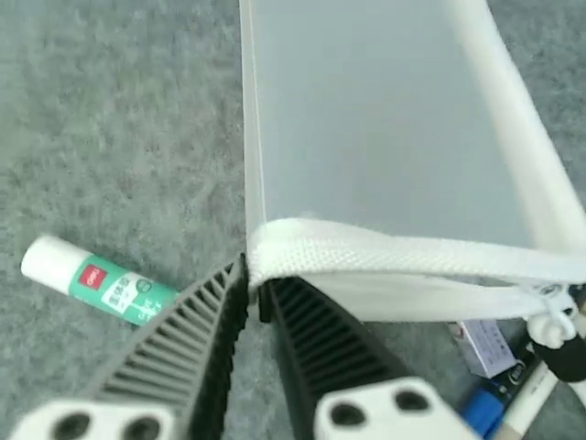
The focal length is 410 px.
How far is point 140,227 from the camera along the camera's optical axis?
0.193 meters

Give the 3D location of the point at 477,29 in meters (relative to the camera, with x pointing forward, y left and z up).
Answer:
(0.219, -0.098, 0.100)

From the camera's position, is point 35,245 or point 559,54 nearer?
point 35,245

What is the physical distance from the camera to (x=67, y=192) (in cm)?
19.2

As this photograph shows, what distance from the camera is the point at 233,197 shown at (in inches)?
7.90

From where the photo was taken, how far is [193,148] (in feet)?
0.667

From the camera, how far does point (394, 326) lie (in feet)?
0.649

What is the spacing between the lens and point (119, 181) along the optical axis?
0.196m

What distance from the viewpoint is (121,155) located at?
0.651 ft

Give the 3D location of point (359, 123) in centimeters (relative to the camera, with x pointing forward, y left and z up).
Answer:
(19.5, -3.2, 4.6)

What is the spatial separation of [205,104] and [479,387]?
190 mm

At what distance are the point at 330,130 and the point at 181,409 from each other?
0.145m

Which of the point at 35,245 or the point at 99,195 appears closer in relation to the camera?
the point at 35,245

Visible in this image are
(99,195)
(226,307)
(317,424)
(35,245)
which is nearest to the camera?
(317,424)

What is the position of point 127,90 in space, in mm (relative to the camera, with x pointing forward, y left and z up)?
(205, 81, 64)

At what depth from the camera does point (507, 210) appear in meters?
0.185

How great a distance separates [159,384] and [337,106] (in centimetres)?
15.2

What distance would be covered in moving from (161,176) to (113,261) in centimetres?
4.5

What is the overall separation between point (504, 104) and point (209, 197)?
0.152 m

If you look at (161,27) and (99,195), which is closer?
(99,195)

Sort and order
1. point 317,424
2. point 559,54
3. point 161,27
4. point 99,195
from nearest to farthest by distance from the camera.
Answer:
point 317,424 < point 99,195 < point 161,27 < point 559,54

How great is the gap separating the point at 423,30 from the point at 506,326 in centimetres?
15.6

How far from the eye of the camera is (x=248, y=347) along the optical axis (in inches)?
7.39
